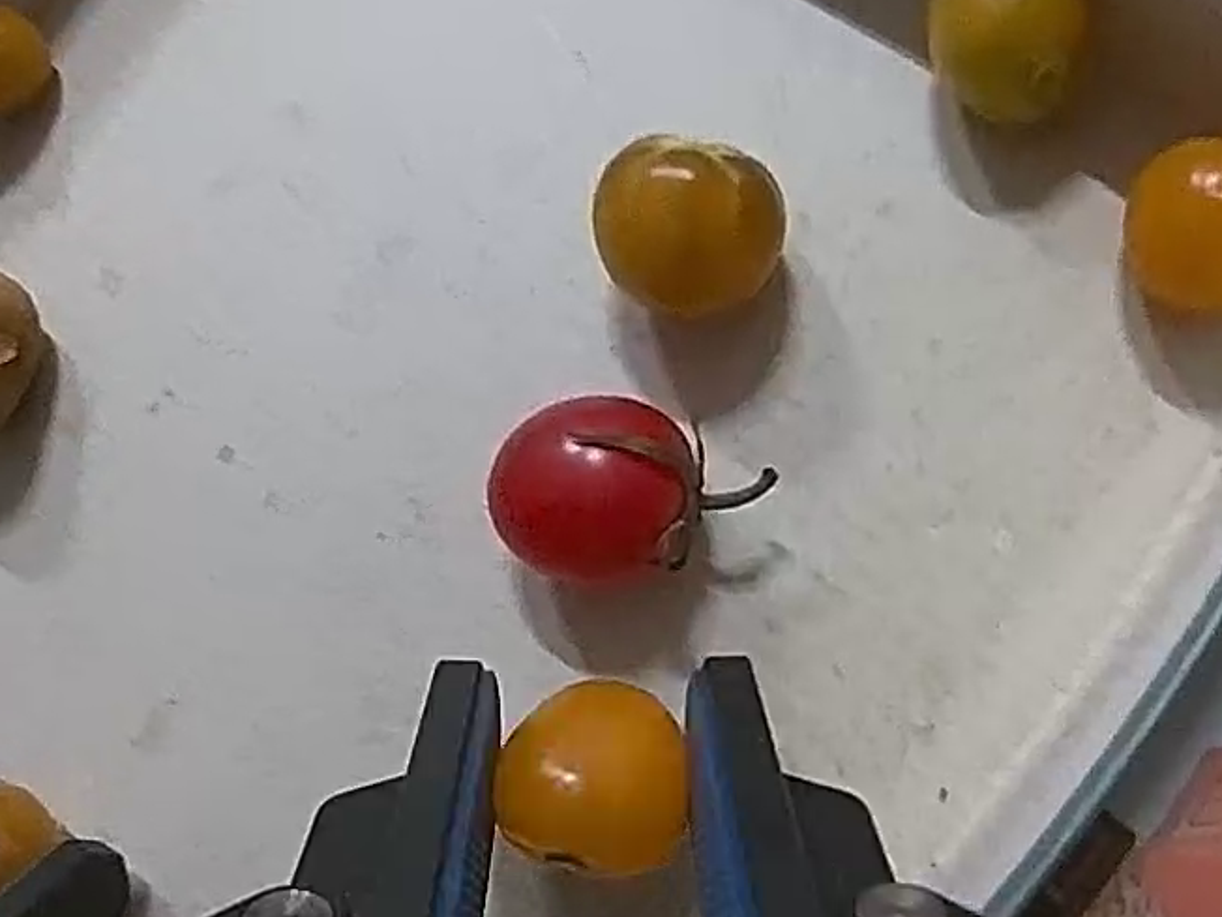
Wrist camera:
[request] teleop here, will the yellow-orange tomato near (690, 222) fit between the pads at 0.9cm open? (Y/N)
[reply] N.
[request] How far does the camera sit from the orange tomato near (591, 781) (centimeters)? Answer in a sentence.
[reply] The orange tomato near (591, 781) lies at roughly 11.6cm from the camera.
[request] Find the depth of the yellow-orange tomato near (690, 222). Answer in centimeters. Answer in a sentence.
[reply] The yellow-orange tomato near (690, 222) sits 12.8cm from the camera.
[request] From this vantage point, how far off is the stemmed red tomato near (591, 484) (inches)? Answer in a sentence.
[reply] The distance from the camera to the stemmed red tomato near (591, 484) is 4.9in.
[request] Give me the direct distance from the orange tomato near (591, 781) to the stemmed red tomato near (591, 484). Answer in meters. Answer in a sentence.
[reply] As the crow flies, the orange tomato near (591, 781) to the stemmed red tomato near (591, 484) is 0.032m.
